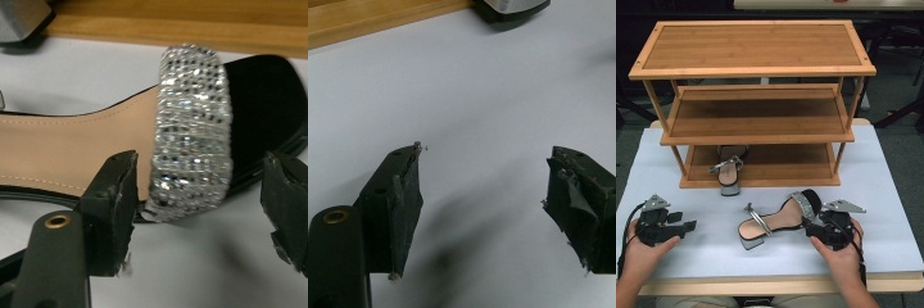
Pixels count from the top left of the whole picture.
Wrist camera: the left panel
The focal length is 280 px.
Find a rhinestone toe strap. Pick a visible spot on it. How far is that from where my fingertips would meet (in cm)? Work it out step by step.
Where the fingertips would meet: pixel (197, 170), depth ≈ 11.2 cm
Rhinestone toe strap: pixel (193, 135), depth ≈ 10.8 cm
Ahead = object depth - fingertip depth = 10.8 - 11.2 = -0.4 cm
Right of the fingertips ≈ -0.2 cm
Down from the fingertips ≈ -1.4 cm
Straight-line distance = sqrt(ahead^2 + right^2 + down^2) = sqrt((-0.4)^2 + (-0.2)^2 + (-1.4)^2) = 1.5 cm
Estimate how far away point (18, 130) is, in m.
0.143
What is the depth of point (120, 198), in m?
0.075
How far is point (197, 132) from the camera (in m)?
0.108
